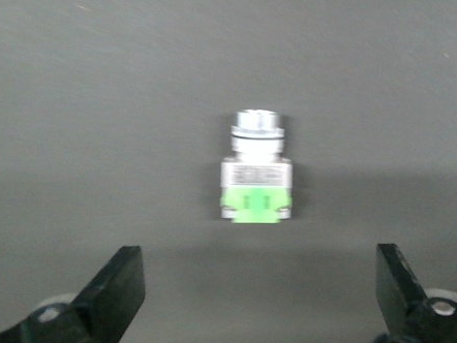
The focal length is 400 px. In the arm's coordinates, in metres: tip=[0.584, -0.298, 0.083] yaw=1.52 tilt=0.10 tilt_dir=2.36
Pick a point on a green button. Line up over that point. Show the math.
Green button: pixel (256, 179)
Spot straight below the gripper: (261, 226)
Offset right in the image ≈ -0.002 m
Offset up in the image ≈ 0.027 m
Image right, in the arm's axes = (cos(yaw), sin(yaw)) = (cos(1.52), sin(1.52)) = (0.051, 0.999)
Image up, in the arm's axes = (-sin(yaw), cos(yaw)) = (-0.999, 0.051)
Move = offset right · image right + offset up · image up = -0.002 · (0.051, 0.999) + 0.027 · (-0.999, 0.051) = (-0.027, -0.001) m
Target = tip + move = (0.584, -0.298) + (-0.027, -0.001) = (0.557, -0.299) m
Length of the move = √((-0.027)² + (-0.001)²) = 0.027 m
Lined up to begin with (within 0.02 m)? 0.027 ≥ 0.02, so no
